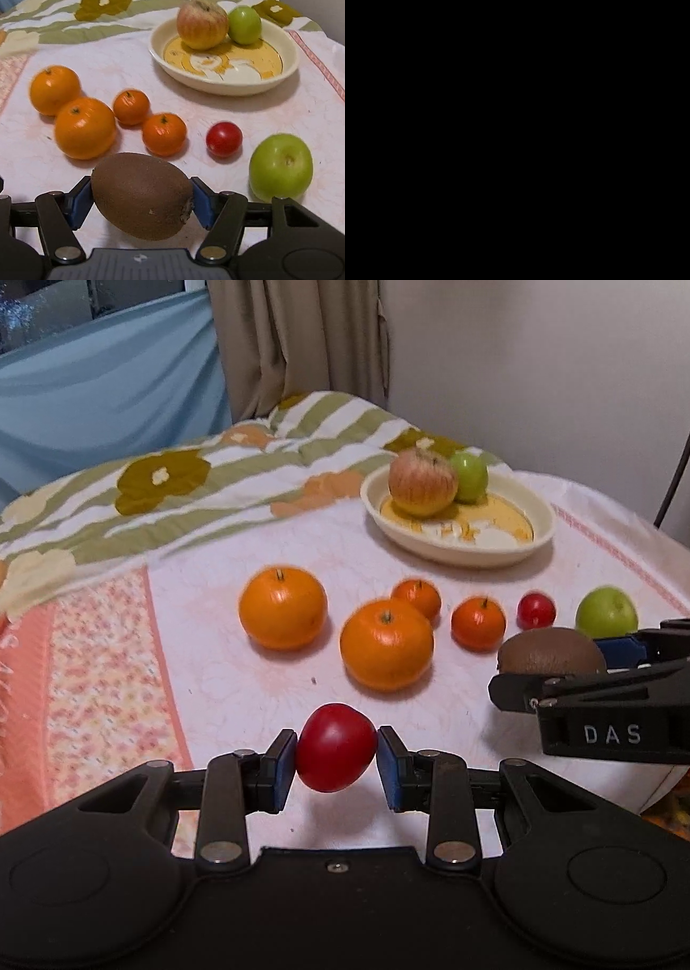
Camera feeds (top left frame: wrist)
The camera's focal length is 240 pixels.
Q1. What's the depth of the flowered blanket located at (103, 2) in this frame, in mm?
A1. 858 millimetres

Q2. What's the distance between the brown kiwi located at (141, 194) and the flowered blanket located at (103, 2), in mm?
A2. 976 millimetres

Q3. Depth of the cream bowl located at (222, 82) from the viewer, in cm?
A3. 23.2 centimetres

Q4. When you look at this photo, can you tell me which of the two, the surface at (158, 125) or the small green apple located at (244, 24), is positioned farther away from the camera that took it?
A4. the small green apple located at (244, 24)

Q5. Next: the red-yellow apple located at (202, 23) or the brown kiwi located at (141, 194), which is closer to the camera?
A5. the brown kiwi

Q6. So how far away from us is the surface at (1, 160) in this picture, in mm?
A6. 221 millimetres

